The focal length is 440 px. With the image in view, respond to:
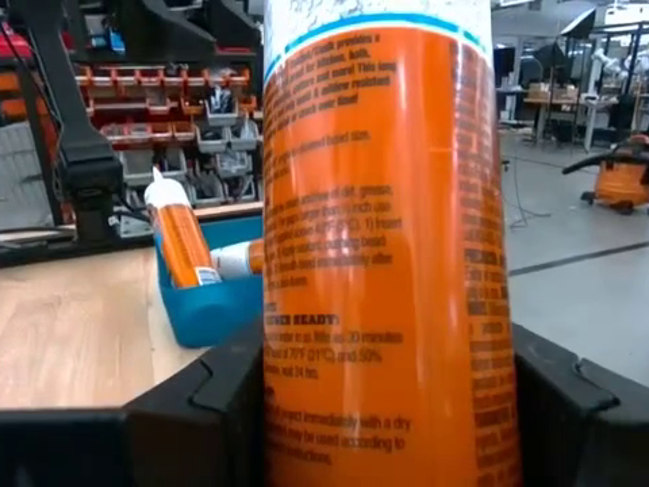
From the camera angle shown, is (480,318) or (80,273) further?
(80,273)

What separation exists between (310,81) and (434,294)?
0.039 metres

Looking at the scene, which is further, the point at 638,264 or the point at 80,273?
the point at 638,264

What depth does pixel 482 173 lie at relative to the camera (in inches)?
2.69

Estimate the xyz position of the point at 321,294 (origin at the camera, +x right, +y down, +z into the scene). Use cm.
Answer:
(0.0, 0.8, 6.4)

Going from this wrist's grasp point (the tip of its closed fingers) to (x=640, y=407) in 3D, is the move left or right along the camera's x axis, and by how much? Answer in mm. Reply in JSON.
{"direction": "right", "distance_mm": 30}

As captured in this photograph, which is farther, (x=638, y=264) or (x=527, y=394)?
(x=638, y=264)

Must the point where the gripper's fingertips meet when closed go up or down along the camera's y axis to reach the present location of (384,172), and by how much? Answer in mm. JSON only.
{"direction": "up", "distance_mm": 30}

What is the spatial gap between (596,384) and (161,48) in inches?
15.32

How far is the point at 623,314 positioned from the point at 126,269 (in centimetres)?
237.0

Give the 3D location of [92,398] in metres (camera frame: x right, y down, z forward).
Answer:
(-0.195, 0.130, 0.364)

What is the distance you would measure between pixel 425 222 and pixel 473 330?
1.7 cm

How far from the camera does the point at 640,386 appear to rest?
0.206 feet

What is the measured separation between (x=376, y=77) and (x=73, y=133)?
66.2cm

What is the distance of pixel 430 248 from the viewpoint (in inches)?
2.47

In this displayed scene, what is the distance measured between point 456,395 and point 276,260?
3.4cm

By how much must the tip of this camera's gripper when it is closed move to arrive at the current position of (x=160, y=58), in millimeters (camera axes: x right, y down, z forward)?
(-150, -174, 258)

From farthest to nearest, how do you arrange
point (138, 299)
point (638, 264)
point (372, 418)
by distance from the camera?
point (638, 264), point (138, 299), point (372, 418)

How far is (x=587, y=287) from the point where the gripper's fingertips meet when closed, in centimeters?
277.5

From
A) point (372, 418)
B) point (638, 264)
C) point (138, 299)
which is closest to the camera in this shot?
point (372, 418)

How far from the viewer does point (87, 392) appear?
0.370 metres

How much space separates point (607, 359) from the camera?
5.920 feet

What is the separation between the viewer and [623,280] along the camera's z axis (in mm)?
2507

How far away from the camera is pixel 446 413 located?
0.196 feet

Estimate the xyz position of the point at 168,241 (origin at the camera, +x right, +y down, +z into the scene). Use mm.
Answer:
(-164, -2, 458)

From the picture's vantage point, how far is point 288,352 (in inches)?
2.62

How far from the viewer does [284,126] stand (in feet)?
0.242
